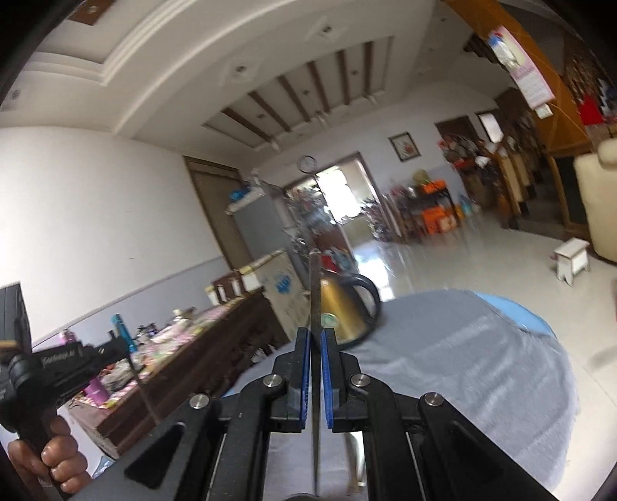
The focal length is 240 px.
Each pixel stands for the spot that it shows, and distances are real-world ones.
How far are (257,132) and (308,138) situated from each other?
146.7cm

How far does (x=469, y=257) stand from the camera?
221.1 centimetres

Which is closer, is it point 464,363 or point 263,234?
point 464,363

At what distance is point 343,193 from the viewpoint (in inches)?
189.50

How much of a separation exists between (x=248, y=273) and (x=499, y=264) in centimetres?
229.4

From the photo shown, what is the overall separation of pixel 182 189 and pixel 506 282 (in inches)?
132.14

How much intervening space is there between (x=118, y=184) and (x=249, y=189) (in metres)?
1.91

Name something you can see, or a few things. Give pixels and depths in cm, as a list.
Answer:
- kettle [347, 308]: 63.4 cm

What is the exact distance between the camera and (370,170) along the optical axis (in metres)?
4.38

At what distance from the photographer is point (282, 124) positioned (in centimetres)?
336.3

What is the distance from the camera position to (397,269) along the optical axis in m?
3.05

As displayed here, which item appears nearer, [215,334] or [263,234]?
[215,334]

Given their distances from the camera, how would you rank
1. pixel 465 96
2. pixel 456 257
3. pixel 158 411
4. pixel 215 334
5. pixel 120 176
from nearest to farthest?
pixel 158 411, pixel 215 334, pixel 120 176, pixel 456 257, pixel 465 96

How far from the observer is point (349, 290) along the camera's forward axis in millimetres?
643

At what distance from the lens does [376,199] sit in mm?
4564

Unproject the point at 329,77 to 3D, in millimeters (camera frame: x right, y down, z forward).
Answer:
(237, -2681, 2440)

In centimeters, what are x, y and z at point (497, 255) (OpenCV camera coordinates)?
(190.8, -17.2, 189.6)

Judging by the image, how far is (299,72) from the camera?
2131mm
